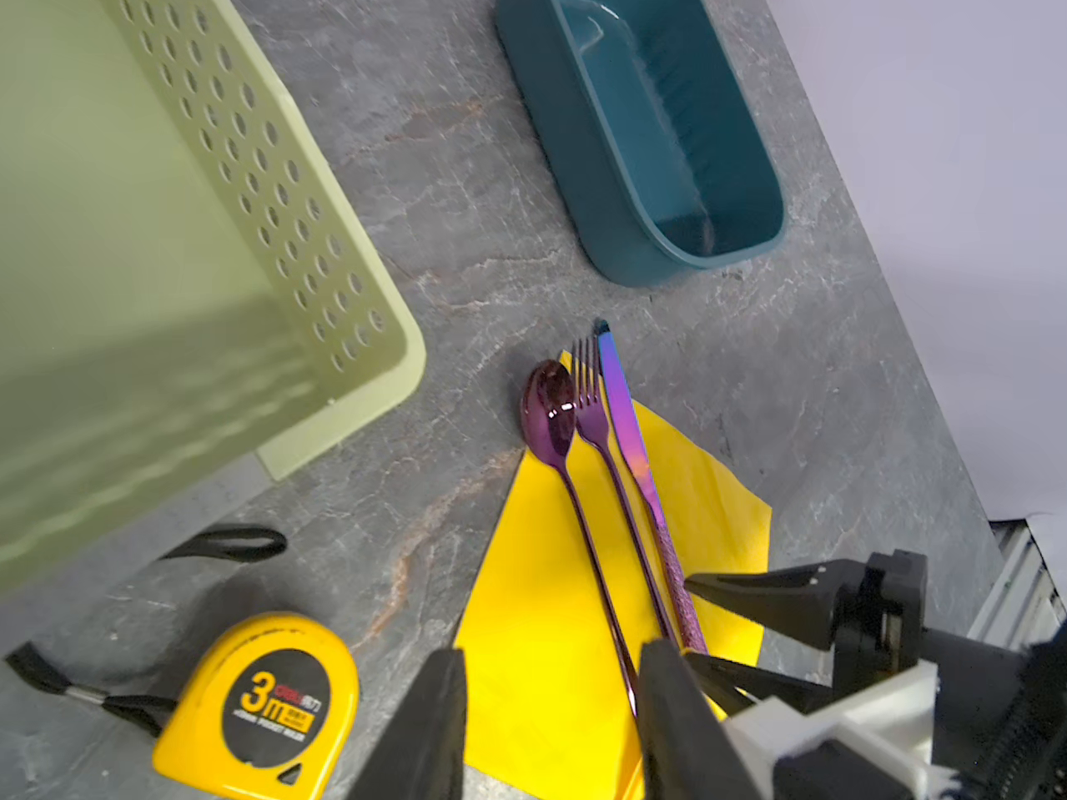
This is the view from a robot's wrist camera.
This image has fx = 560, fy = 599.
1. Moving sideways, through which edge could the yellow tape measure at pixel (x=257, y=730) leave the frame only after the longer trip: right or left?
right
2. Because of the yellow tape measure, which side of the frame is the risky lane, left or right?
left
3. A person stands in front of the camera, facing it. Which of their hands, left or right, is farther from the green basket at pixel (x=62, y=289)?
left
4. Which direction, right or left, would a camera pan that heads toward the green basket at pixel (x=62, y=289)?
left
